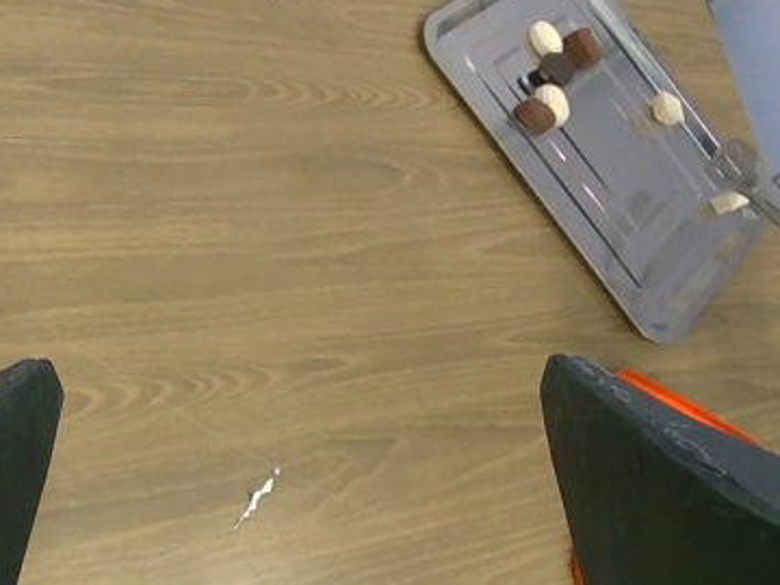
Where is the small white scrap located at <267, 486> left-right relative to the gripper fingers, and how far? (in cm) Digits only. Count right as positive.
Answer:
-2.2
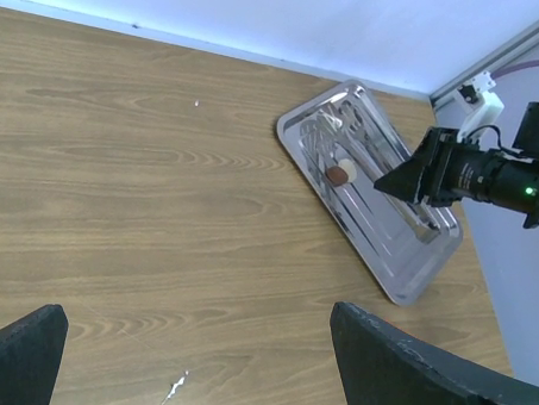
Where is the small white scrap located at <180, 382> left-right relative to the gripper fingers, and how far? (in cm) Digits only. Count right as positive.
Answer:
-2.2
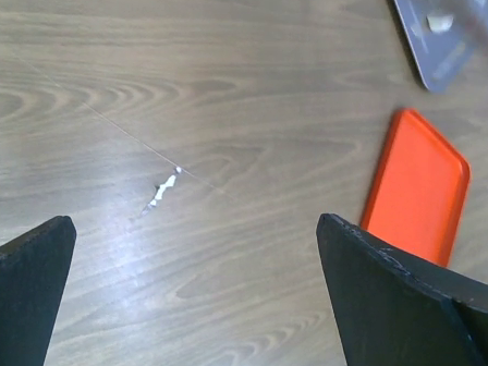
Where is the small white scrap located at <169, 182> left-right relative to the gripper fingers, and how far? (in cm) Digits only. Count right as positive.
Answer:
-2.1
